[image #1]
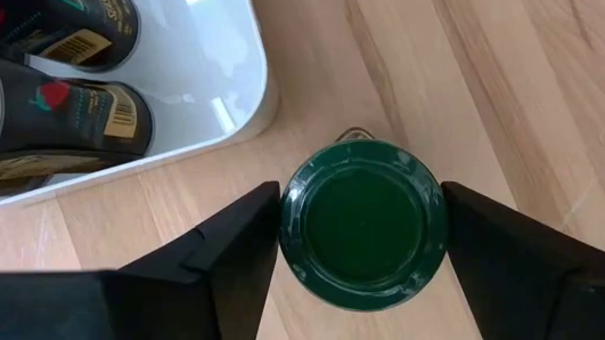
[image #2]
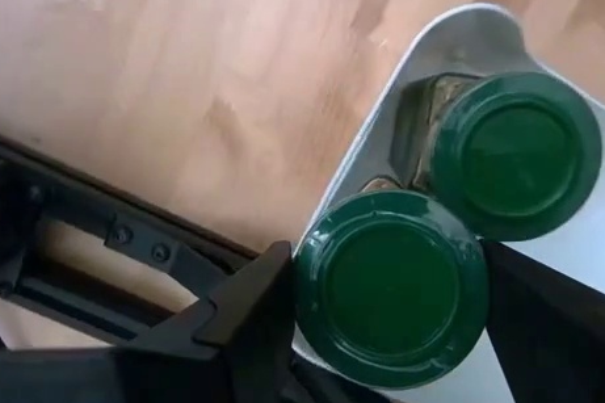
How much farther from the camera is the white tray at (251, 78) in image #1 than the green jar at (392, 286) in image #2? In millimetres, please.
112

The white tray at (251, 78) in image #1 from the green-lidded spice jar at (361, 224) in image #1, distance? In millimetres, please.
133

